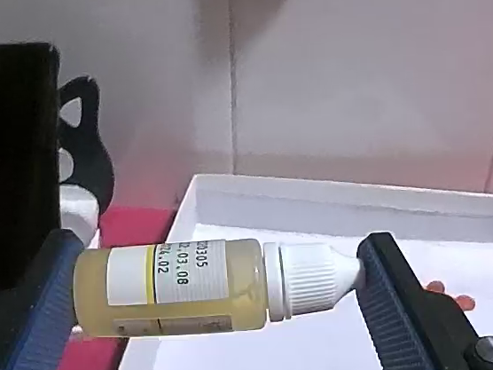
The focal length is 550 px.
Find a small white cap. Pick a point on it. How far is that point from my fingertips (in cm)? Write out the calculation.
Where the fingertips would meet: at (216, 254), depth ≈ 13.1 cm
Small white cap: at (306, 278), depth ≈ 10.4 cm
Ahead = object depth − fingertip depth = 10.4 − 13.1 = -2.7 cm
Right of the fingertips ≈ 1.8 cm
Down from the fingertips ≈ -0.2 cm
Straight-line distance = √(ahead² + right² + down²) = √((-2.7)² + 1.8² + (-0.2)²) = 3.3 cm
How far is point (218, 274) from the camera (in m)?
0.10
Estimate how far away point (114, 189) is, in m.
0.40
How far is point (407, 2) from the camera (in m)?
0.33
